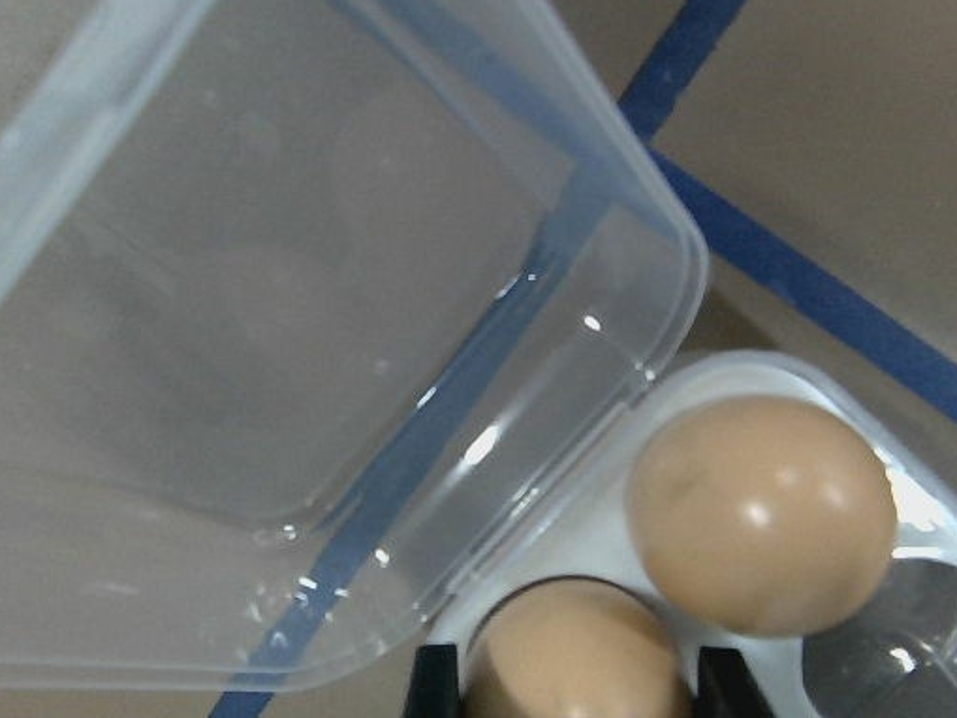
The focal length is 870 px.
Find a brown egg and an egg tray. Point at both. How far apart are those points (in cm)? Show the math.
Brown egg: at (760, 510), depth ~ 13.8 cm
Egg tray: at (948, 685), depth ~ 18.4 cm
Offset in the image plane ~ 6.8 cm
Depth offset = 18.4 - 13.8 = 4.6 cm
Distance = sqrt(offset in the image plane**2 + depth offset**2) = sqrt(6.8**2 + 4.6**2) = 8.2 cm
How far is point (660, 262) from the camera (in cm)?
18.3
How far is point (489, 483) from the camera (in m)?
0.19
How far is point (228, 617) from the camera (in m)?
0.20
